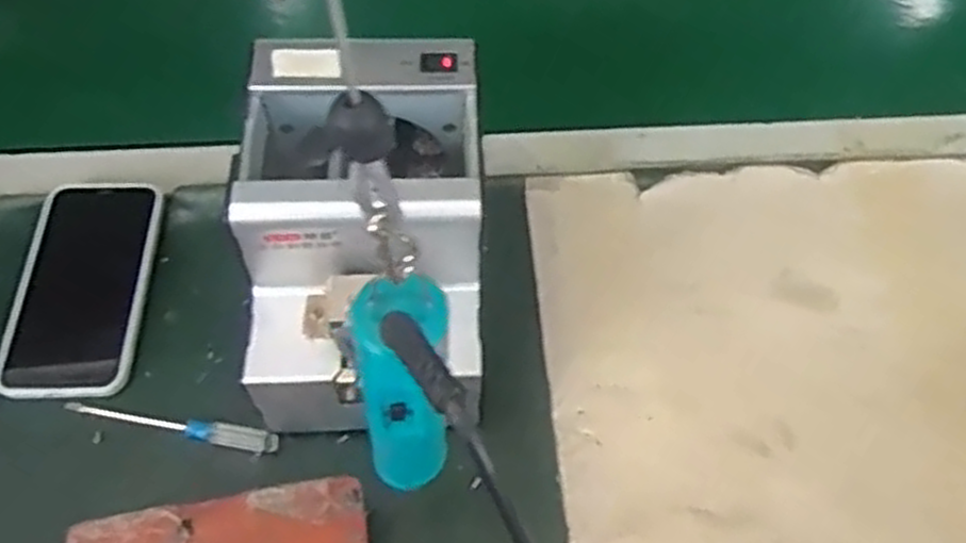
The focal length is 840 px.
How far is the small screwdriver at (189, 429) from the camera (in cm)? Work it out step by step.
Edge pixels: (64, 403), (278, 446)
Real span across the line of sight ≈ 12.6 cm
Apparent span = sqrt((278 - 64)^2 + (446 - 403)^2) = 218 px
Distance from the camera = focal length * real span / apparent span = 840 * 12.6 / 218 = 48.6 cm
